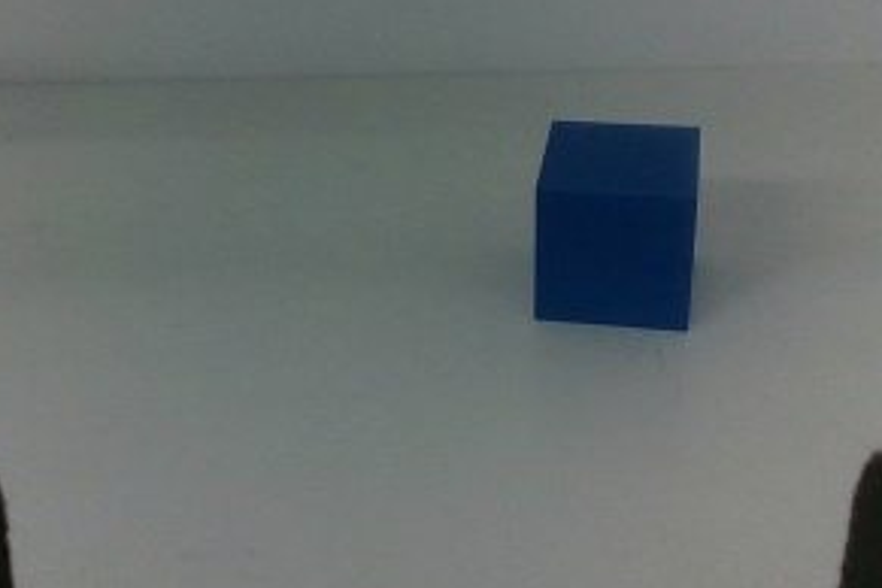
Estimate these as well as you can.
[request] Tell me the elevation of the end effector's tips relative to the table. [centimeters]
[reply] 17.1 centimetres
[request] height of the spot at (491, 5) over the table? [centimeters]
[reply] 3.3 centimetres
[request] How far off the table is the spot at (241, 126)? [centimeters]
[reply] 0.0 centimetres
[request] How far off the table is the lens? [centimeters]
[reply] 25.4 centimetres
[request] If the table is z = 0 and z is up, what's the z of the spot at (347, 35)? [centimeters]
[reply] 1.9 centimetres
